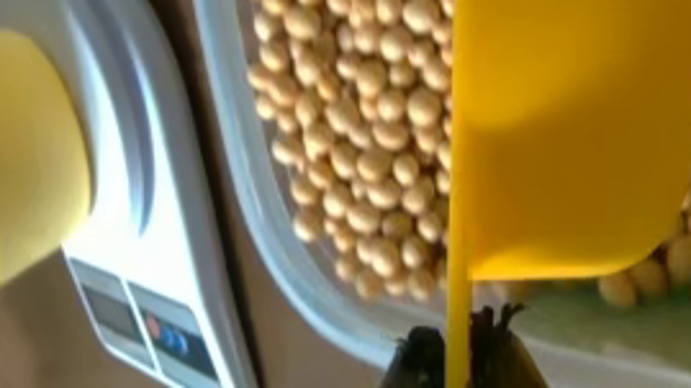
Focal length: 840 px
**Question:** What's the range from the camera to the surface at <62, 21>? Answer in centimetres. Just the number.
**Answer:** 34.6

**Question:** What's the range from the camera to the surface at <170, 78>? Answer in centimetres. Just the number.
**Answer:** 34.9

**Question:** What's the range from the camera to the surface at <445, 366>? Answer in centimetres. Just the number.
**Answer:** 8.8

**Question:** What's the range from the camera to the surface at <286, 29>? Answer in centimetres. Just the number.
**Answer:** 18.2

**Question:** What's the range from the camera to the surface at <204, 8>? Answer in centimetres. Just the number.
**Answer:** 18.5

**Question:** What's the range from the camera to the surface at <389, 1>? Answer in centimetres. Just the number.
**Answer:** 16.5

